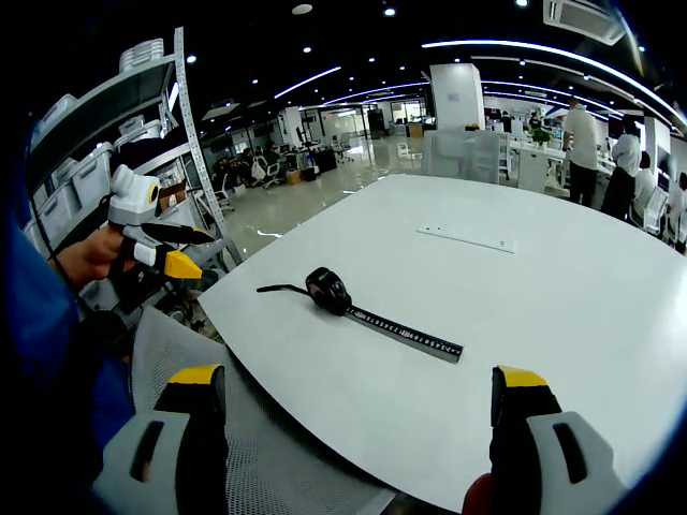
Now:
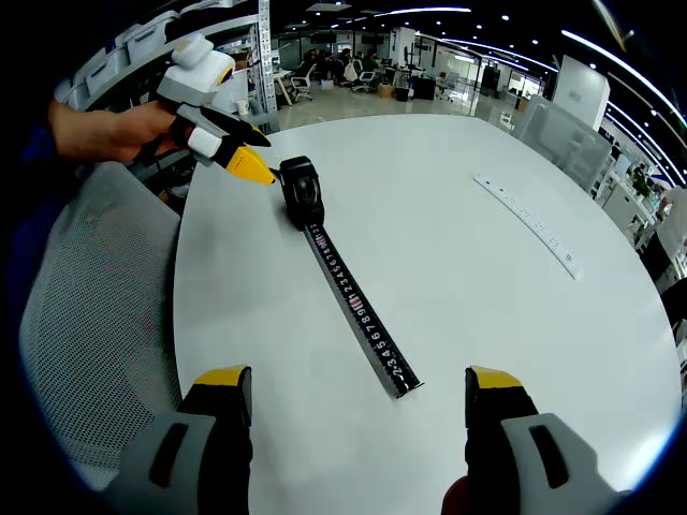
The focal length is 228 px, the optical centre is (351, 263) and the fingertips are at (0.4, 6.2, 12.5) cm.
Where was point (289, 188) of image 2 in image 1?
[326, 292]
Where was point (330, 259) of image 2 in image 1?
[375, 321]
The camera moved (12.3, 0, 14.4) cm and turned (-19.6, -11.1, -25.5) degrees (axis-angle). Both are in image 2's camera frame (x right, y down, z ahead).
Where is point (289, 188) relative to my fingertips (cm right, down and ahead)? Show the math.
Same point in image 1: (326, 292)
Lens distortion: small
Without the rotation = (326, 292) rotated by (19.6, 11.1, 25.5) degrees = (377, 211)
Parallax in x = 377 - 289 = 88 px
Pixels from centre = 377 - 351 = 26 px
Depth = (focal length * move right - pixels from centre * move ahead) / parallax = (228 * 12.3 - 26 * 14.4) / 88 = (2804.4 - 374.4) / 88 = 2430 / 88 = 27.6 cm
Right of the camera ≈ -8.0 cm
Down from the camera ≈ -9.7 cm
Offset = (right, down, depth) - fingertips = (-8.0, -9.7, 27.6) - (0.4, 6.2, 12.5) = (-8.4, -15.9, 15.1) cm
Between the fingers? no
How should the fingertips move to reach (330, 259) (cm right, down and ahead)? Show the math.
Same point in image 1: (375, 321)
Lens distortion: small
Without the rotation = (375, 321) rotated by (19.6, 11.1, 25.5) degrees = (408, 259)
Parallax in x = 408 - 330 = 78 px
Pixels from centre = 408 - 351 = 57 px
Depth = (focal length * move right - pixels from centre * move ahead) / parallax = (228 * 12.3 - 57 * 14.4) / 78 = (2804.4 - 820.8) / 78 = 1983.6 / 78 = 25.4 cm
Right of the camera = (x - centre x) * depth / focal length = (330 - 351) * 25.4 / 228 = -2.3 cm
Down from the camera = (y - centre y) * depth / focal length = (259 - 263) * 25.4 / 228 = -0.4 cm
Offset = (right, down, depth) - fingertips = (-2.3, -0.4, 25.4) - (0.4, 6.2, 12.5) = (-2.7, -6.6, 12.9) cm
Between the fingers? no
